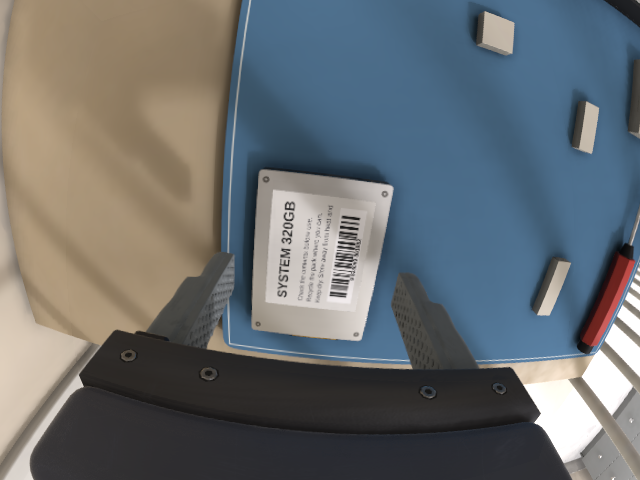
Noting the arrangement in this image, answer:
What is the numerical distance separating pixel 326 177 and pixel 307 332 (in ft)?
0.32

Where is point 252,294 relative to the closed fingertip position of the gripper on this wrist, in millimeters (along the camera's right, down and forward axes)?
(-38, 12, 25)

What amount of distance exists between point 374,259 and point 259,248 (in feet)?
0.21

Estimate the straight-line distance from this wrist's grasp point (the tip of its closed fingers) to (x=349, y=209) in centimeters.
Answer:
4.1

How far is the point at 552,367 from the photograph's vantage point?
24.2 cm

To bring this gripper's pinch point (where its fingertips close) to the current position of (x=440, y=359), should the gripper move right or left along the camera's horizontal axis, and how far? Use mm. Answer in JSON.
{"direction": "right", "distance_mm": 43}

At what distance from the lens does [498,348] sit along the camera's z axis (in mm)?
216

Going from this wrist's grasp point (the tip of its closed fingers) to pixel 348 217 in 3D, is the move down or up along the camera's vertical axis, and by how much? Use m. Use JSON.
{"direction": "up", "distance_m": 0.032}

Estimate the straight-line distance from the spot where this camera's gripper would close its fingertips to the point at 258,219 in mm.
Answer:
45

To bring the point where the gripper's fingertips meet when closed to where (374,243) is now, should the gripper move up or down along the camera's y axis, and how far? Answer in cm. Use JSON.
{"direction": "up", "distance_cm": 1.9}

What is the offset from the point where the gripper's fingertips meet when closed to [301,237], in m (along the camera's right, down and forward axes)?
(-0.008, -0.022, 0.012)

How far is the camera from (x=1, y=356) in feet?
0.60

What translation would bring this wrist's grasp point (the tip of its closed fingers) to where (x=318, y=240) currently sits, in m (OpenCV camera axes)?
(0.002, -0.020, 0.012)

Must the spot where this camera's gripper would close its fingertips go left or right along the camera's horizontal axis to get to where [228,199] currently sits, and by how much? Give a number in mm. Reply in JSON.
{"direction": "left", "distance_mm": 49}

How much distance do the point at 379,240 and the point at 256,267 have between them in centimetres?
7.0

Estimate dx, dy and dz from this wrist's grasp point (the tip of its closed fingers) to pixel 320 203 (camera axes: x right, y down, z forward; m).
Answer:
(0.003, -0.040, 0.005)

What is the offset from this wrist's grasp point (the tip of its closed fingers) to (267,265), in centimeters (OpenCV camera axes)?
(-2.7, -0.6, 1.8)

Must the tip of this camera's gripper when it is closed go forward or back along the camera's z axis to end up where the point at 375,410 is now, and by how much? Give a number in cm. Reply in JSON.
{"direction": "back", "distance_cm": 10.1}

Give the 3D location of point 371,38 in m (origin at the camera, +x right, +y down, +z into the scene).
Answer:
(0.027, -0.105, 0.145)

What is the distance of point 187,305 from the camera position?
4.27 inches
